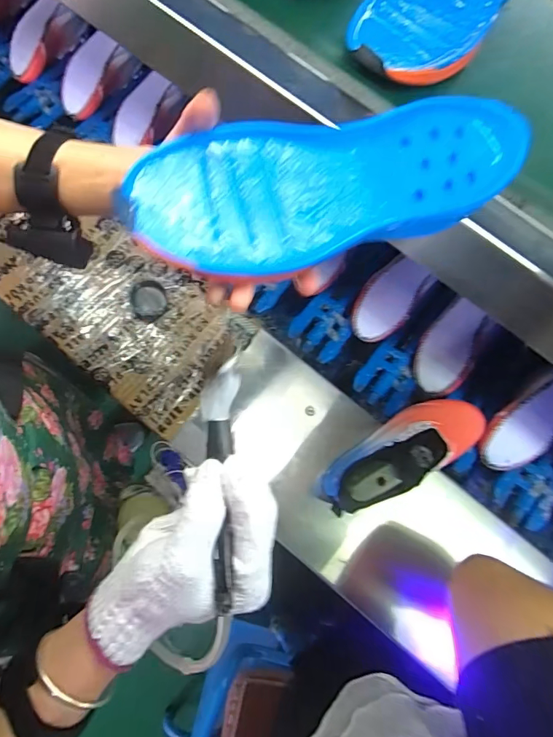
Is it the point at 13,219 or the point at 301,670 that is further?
the point at 301,670

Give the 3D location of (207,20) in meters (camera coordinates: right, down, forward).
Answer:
(-0.063, -0.310, 0.363)

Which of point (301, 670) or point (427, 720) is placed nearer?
point (427, 720)

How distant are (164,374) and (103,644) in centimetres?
42.6

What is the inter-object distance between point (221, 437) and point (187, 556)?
0.07m

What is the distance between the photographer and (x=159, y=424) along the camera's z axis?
64.2 centimetres

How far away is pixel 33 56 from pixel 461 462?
3.510 ft

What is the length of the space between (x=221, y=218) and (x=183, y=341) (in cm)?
42.2

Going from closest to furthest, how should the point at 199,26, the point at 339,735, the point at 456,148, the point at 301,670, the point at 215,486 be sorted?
1. the point at 215,486
2. the point at 456,148
3. the point at 199,26
4. the point at 339,735
5. the point at 301,670

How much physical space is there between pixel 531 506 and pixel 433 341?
0.30 meters

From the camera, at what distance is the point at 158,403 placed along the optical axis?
2.132ft

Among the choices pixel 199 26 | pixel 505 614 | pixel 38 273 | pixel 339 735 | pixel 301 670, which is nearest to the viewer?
pixel 199 26

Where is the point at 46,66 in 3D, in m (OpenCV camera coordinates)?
(-0.458, -0.602, 0.784)

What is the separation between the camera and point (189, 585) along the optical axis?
0.26 metres

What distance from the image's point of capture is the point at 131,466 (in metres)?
0.82

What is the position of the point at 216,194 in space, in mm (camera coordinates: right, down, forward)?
(-40, -114, 272)

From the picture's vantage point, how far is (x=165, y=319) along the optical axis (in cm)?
67.8

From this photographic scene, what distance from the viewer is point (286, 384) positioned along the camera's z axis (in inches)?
27.48

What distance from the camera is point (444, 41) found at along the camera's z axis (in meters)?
0.37

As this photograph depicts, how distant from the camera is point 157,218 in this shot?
0.26m

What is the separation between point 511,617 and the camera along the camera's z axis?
1.622ft

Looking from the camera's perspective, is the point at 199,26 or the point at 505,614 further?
the point at 505,614

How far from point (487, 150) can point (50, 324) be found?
24.08 inches
